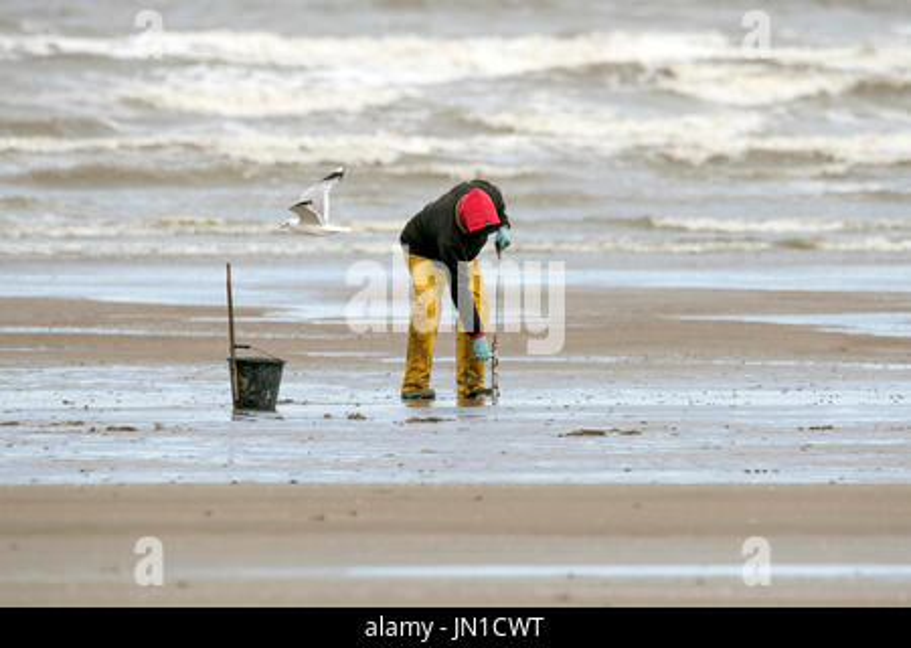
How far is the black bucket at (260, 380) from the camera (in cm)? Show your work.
Edges: (230, 365), (285, 365)
Actual size ≈ 30.0 cm
Size in the image = 285 − 230 = 55 px
Focal length ≈ 3400 px
Distance = focal length × actual size ÷ size in the image = 3400 × 30.0 ÷ 55 = 1854.5 cm
